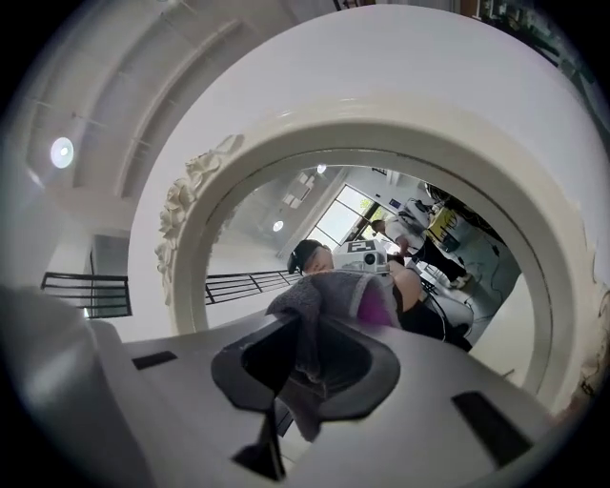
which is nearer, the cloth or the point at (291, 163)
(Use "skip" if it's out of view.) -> The cloth.
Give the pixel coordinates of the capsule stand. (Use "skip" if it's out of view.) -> skip
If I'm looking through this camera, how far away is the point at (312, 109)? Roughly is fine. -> ~10cm.
